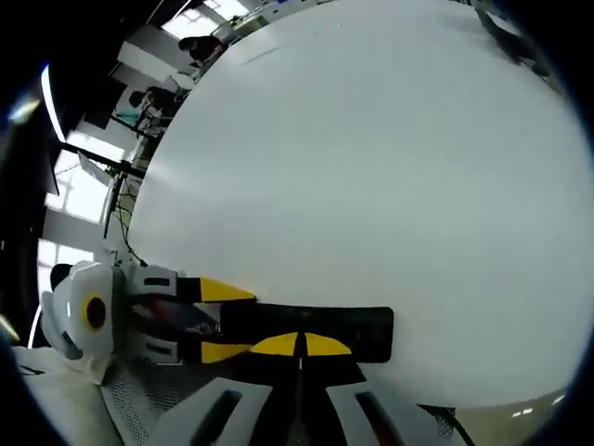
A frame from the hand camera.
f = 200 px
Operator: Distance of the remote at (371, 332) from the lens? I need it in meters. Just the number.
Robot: 0.109
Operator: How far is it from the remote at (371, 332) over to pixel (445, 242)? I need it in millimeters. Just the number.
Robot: 77
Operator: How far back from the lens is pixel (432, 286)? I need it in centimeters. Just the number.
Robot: 10.3
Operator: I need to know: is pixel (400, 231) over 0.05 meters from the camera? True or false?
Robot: true
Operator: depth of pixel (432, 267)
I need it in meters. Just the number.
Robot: 0.106
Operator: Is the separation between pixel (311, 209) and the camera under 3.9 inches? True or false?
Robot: false
